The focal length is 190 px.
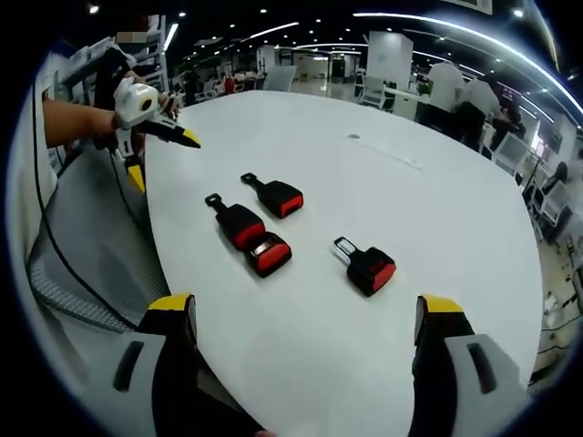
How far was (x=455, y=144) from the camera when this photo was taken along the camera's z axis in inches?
31.49

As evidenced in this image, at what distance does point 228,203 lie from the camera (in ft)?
1.15

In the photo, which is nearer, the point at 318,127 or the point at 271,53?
the point at 318,127

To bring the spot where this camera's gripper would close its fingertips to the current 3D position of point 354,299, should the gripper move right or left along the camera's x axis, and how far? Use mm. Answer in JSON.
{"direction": "right", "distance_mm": 67}

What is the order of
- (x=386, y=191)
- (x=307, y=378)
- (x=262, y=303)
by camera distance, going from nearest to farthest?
(x=307, y=378) < (x=262, y=303) < (x=386, y=191)

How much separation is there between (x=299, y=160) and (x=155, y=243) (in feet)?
1.26

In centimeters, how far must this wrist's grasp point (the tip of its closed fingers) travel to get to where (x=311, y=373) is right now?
10.3

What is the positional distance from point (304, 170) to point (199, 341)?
1.307 ft

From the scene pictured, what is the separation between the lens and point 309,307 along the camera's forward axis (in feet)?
0.69

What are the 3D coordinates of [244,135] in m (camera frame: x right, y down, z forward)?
(-0.191, -0.304, 0.644)

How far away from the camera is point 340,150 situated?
0.54m

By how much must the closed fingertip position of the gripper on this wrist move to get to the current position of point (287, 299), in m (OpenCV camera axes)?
(-0.015, 0.036, 0.094)

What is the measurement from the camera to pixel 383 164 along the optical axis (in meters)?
0.49

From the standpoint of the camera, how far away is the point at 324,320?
0.648 feet

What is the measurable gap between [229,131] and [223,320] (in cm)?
70.8

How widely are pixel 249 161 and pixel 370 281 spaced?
41.1cm

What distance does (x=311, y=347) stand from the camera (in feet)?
0.57

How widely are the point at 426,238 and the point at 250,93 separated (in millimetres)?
1872

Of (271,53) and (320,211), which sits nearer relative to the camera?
(320,211)

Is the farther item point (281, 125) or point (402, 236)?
point (281, 125)

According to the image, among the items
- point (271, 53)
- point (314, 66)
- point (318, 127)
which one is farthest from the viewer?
point (314, 66)

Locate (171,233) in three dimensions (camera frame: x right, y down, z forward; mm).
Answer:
(-223, 27, 293)

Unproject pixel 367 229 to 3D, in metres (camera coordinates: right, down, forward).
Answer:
(0.117, 0.019, 0.304)

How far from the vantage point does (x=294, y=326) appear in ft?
0.63

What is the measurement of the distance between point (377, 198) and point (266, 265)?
26.2 centimetres

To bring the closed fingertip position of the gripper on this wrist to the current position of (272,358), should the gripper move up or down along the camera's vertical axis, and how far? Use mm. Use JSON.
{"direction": "down", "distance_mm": 86}

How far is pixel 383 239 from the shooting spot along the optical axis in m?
0.29
